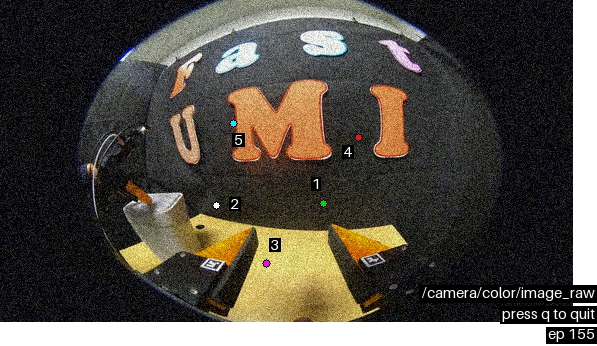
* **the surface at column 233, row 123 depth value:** 18.8 inches
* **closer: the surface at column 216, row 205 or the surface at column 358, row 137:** the surface at column 358, row 137
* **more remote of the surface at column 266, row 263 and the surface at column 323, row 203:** the surface at column 323, row 203
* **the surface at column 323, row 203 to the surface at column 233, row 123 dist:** 18.6 inches
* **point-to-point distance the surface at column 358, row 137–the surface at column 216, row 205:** 27.5 inches
